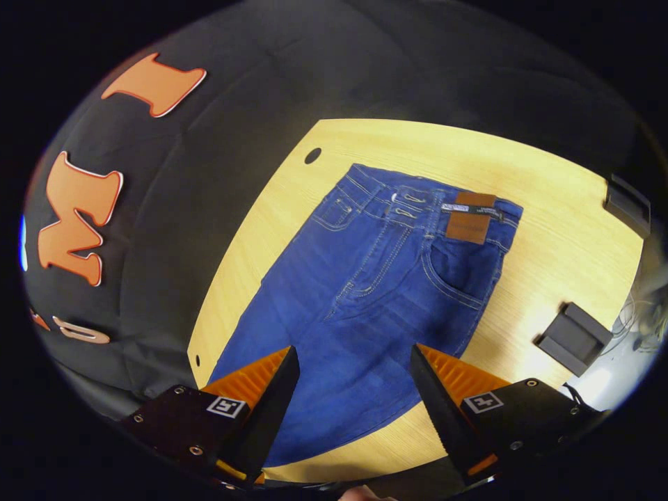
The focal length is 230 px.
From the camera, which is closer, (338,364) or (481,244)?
(481,244)

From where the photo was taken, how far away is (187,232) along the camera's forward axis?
0.52 meters

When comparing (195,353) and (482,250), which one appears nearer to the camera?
(482,250)

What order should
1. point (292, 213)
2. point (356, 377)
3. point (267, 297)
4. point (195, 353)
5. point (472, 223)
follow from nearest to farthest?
point (472, 223) < point (356, 377) < point (267, 297) < point (292, 213) < point (195, 353)

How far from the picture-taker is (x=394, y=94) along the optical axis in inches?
20.71

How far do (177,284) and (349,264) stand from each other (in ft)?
1.98

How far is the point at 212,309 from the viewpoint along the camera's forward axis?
0.59 meters

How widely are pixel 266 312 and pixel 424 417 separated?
0.33 metres

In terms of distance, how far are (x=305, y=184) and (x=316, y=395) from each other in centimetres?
45.6

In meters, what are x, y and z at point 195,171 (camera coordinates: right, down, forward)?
(-0.352, -0.227, 0.447)

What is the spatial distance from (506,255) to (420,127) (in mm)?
302

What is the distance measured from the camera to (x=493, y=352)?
0.492 ft

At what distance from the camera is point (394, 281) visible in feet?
0.78

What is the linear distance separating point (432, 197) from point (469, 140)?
16.2 centimetres

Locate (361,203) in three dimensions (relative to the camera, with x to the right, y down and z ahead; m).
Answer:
(0.041, -0.081, 0.325)

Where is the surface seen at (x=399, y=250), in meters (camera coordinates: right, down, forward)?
(0.074, 0.000, 0.243)

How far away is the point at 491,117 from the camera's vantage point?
50.1 centimetres

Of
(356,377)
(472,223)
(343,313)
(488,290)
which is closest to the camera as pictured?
(488,290)

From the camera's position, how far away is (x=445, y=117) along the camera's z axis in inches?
22.61

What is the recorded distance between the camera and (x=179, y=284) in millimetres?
580

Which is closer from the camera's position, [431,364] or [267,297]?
[431,364]

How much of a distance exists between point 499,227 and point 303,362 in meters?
0.31

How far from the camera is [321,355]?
0.859ft
